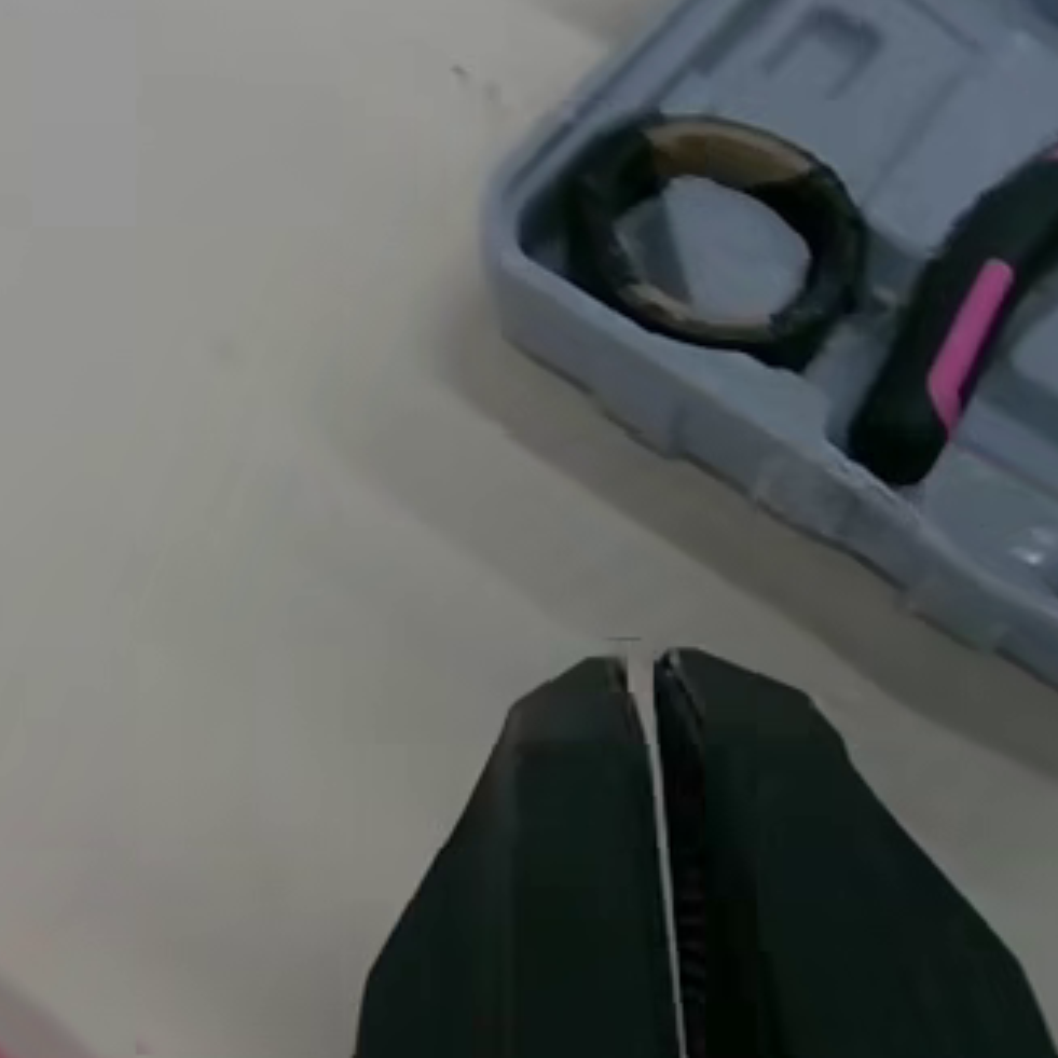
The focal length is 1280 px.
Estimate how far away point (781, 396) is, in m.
0.164
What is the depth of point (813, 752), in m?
0.079
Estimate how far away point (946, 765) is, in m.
0.152
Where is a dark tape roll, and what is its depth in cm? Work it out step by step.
Location: (661, 150)
Edge pixels: (567, 195), (861, 271)
Apparent size = √((861 - 567)² + (271 - 195)²) = 304 px
Actual size ≈ 4.2 cm
Distance = focal length × actual size / apparent size = 1280 × 4.2 / 304 = 17.7 cm
